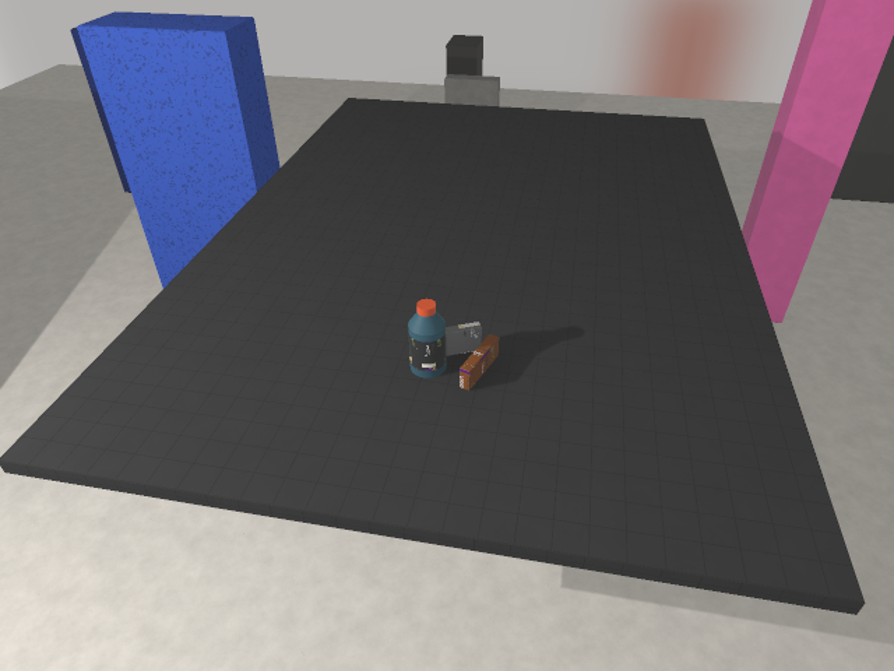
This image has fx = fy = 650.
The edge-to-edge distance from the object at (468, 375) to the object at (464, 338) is 1.4 centimetres.
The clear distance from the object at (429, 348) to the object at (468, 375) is 4.1 centimetres.
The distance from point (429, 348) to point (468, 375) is 7.5 centimetres.
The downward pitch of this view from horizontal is 38 deg.
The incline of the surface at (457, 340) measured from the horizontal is 90 deg.
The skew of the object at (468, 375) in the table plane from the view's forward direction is 31 deg.
